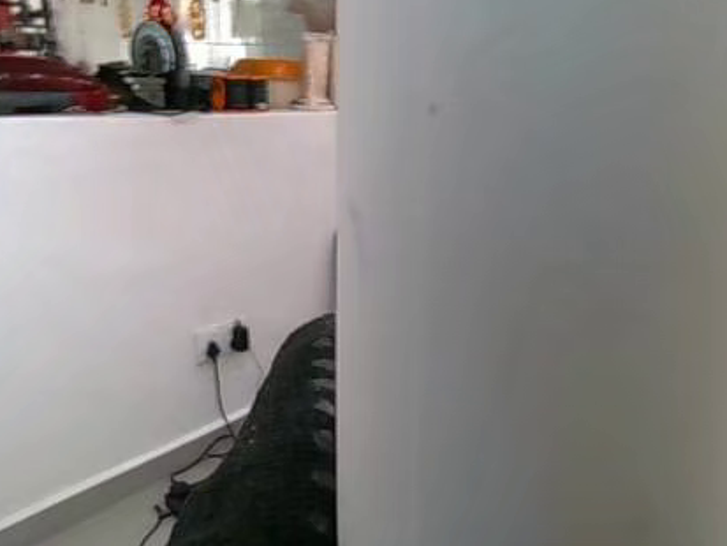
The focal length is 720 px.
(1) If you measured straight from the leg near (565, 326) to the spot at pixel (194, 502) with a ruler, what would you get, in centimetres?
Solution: Around 3.5 centimetres.
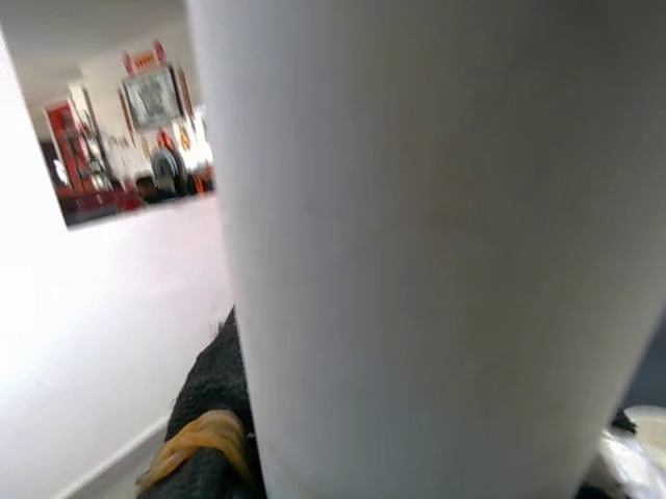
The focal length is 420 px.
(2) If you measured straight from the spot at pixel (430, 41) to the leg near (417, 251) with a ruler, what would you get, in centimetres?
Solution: Around 2.1 centimetres.
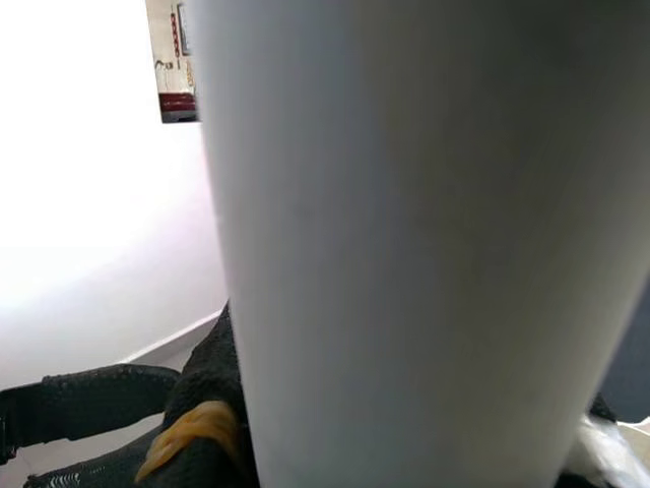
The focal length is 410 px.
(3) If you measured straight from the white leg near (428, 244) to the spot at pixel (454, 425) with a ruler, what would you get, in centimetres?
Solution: Around 2.8 centimetres.
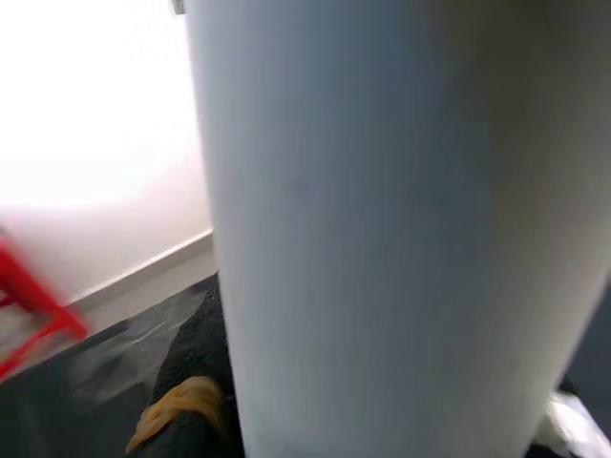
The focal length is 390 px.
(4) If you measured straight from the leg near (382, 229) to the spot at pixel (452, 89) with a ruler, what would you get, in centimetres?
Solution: Around 1.6 centimetres.
